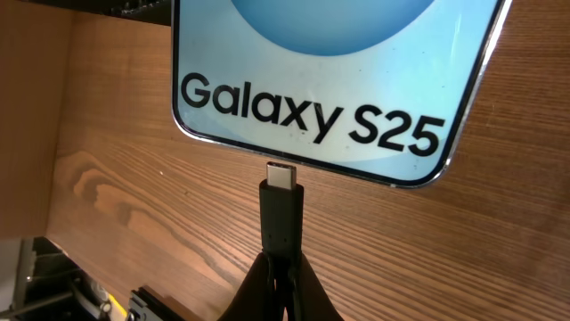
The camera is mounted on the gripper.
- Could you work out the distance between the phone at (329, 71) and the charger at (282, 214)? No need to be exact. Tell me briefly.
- The distance is about 4 centimetres.
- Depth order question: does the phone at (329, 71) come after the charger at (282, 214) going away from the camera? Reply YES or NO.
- NO
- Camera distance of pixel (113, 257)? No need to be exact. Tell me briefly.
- Roughly 54 centimetres from the viewpoint.
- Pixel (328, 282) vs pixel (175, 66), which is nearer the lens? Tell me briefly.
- I'd say pixel (175, 66).
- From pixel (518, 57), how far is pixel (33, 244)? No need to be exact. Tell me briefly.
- Roughly 226 centimetres in a straight line.
